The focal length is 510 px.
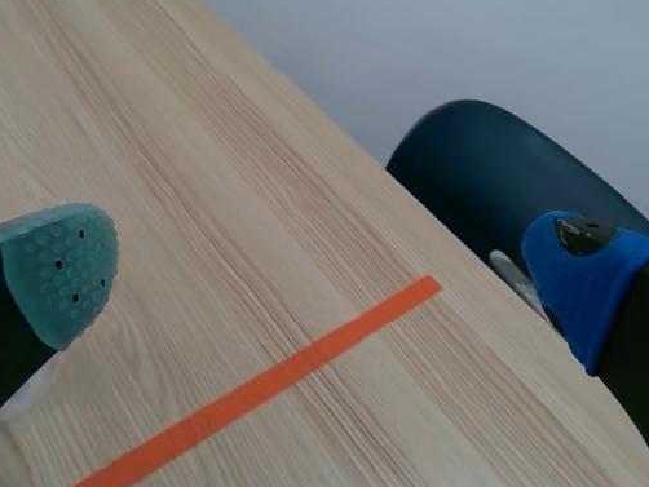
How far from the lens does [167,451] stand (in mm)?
342

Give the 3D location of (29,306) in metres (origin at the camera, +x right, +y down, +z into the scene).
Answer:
(-0.051, 0.011, 0.092)

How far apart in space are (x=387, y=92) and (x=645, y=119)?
22.41 inches

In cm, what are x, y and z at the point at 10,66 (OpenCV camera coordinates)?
(-33.8, -19.2, 56.2)

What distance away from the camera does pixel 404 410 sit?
15.22 inches

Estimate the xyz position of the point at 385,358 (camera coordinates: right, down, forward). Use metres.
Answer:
(0.050, 0.093, 0.412)

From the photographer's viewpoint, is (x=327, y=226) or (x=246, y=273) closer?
(x=246, y=273)

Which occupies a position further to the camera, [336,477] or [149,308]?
[149,308]

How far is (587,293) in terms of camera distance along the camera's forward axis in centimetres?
9.2

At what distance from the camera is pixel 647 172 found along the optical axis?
3.660 feet

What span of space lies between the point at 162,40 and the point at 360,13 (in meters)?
0.464

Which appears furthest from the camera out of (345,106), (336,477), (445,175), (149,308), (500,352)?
(345,106)

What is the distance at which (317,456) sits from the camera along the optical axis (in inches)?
13.99

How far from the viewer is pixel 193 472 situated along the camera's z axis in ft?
1.106

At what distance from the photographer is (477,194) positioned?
1.843 feet

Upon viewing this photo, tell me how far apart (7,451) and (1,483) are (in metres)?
0.018

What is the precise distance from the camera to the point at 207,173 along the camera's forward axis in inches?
20.14

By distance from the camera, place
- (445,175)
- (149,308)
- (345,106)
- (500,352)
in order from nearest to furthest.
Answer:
1. (149,308)
2. (500,352)
3. (445,175)
4. (345,106)

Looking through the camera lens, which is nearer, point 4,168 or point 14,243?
point 14,243

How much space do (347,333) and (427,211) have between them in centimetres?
18.0

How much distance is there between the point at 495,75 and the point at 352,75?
30.6 centimetres

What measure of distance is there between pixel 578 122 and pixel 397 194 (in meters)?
0.749

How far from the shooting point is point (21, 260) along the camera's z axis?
8.9 cm
